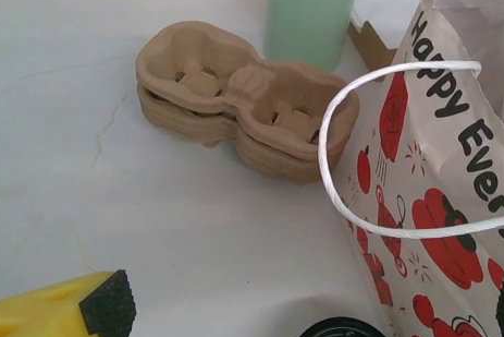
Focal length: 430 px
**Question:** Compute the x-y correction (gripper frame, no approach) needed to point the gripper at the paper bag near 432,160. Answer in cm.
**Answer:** right 6.5 centimeters, down 4.0 centimeters

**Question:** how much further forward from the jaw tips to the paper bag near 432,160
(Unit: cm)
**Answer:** 13.0 centimeters

